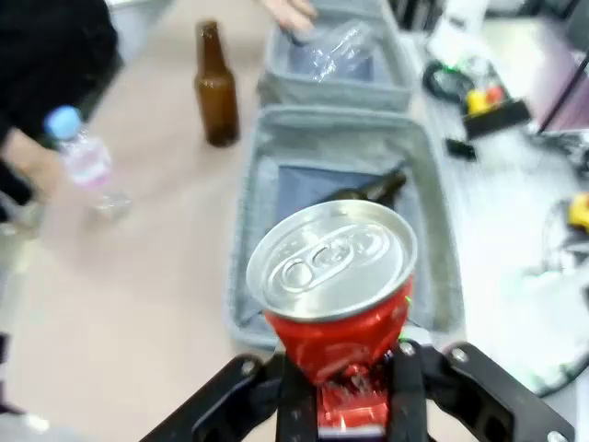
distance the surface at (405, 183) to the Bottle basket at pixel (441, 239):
12 cm
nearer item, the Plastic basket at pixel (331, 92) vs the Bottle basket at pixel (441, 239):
the Bottle basket
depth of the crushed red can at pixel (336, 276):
9 cm
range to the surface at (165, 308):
36 cm
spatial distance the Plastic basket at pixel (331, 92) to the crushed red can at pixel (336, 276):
39 cm
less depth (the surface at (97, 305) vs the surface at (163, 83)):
the surface at (97, 305)
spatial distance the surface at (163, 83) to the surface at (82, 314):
43 cm
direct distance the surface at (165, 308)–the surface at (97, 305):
9 cm
